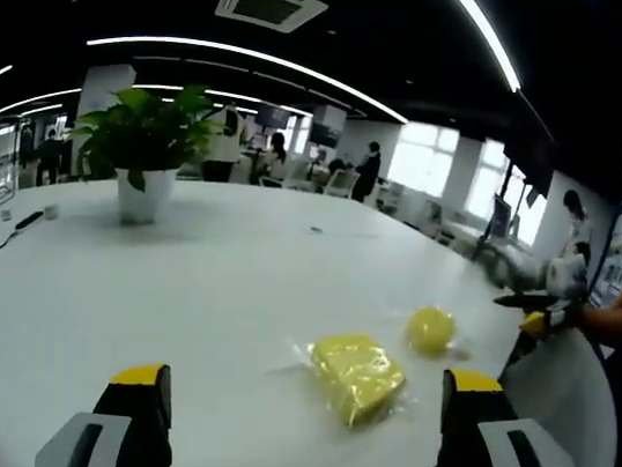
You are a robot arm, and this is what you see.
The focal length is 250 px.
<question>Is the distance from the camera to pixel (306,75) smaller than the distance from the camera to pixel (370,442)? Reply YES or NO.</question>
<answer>NO</answer>
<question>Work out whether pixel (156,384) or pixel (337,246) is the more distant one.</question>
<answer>Pixel (337,246)</answer>
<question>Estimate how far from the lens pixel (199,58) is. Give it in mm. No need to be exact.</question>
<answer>Approximately 3569mm</answer>
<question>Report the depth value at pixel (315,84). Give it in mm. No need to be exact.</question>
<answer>Approximately 4911mm</answer>
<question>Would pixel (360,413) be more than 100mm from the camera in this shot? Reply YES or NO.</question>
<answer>YES</answer>
